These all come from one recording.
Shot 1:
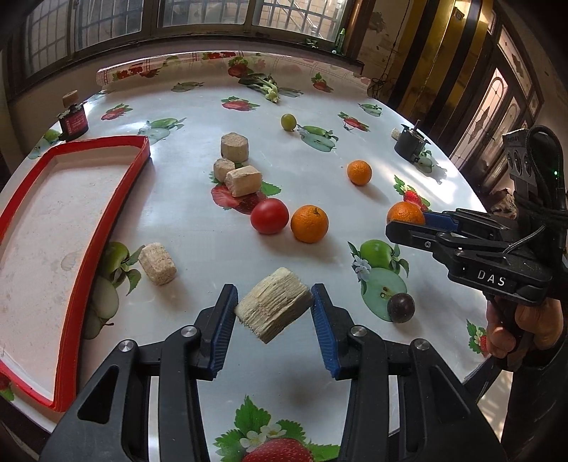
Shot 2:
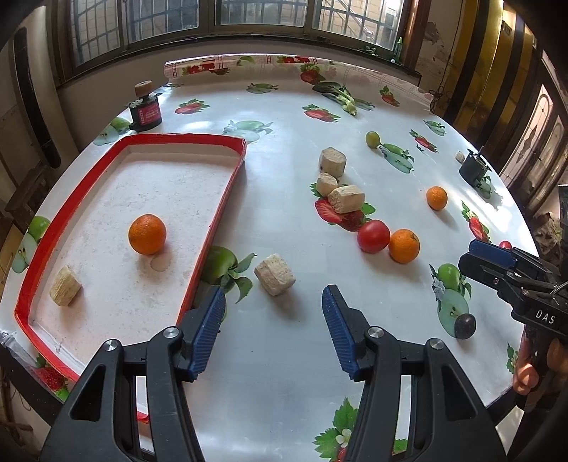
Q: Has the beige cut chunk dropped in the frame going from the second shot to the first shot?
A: Yes.
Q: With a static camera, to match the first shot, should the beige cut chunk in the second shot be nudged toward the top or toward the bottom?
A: Toward the bottom.
